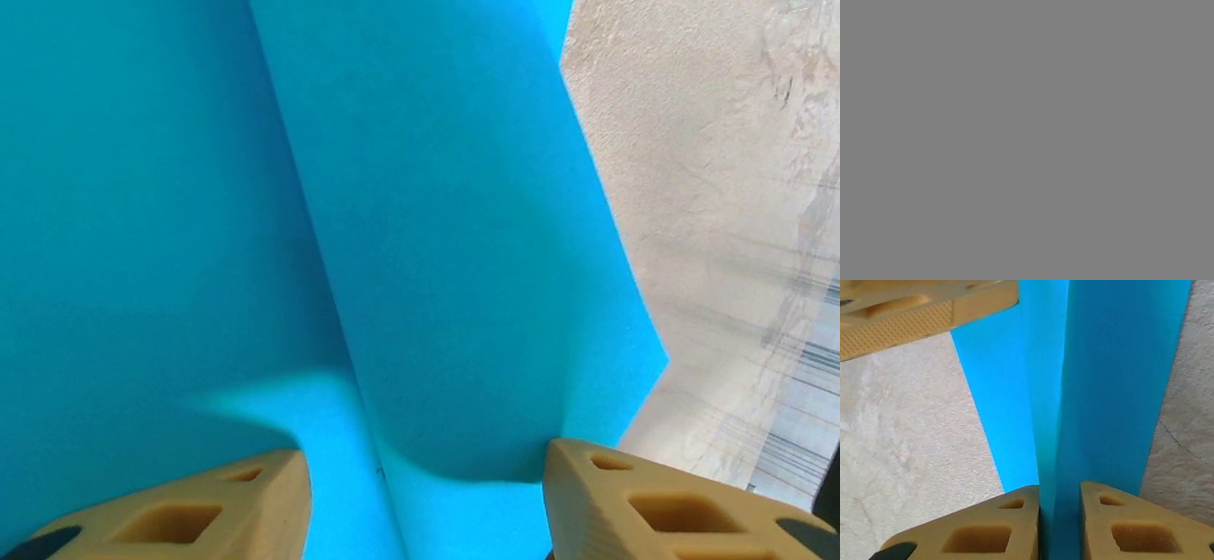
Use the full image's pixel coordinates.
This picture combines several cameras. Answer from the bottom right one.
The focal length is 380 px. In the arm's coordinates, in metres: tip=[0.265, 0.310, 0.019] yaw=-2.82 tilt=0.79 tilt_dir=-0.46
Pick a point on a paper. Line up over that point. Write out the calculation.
Paper: pixel (1129, 329)
Going straight down, the gripper lands at: (1063, 500)
Offset right in the image ~ 0.021 m
Offset up in the image ~ 0.040 m
Image right, in the arm's axes = (cos(yaw), sin(yaw)) = (cos(-2.82), sin(-2.82)) = (-0.949, -0.316)
Image up, in the arm's axes = (-sin(yaw), cos(yaw)) = (0.316, -0.949)
Move = offset right * image right + offset up * image up = 0.021 * (-0.949, -0.316) + 0.040 * (0.316, -0.949) = (-0.007, -0.045) m
Goal = tip + move = (0.265, 0.310) + (-0.007, -0.045) = (0.258, 0.265) m
Distance to move = sqrt((-0.007)**2 + (-0.045)**2) = 0.046 m
Lined up before moving (within 0.02 m)? 0.046 >= 0.02, so no
